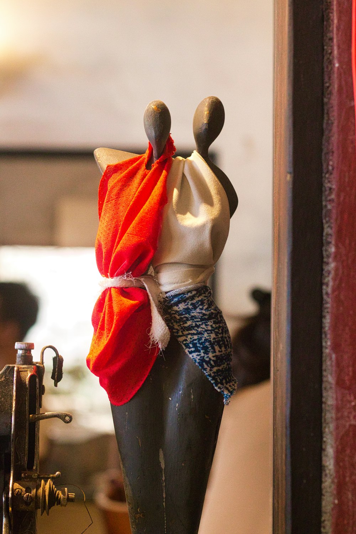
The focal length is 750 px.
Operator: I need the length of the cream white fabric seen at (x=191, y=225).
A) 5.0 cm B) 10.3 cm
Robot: B
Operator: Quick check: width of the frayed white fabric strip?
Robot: 1.2 cm.
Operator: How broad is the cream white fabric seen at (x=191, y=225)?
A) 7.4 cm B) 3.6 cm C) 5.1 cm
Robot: C
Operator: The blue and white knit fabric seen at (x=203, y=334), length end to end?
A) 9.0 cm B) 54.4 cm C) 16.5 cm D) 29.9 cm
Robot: A
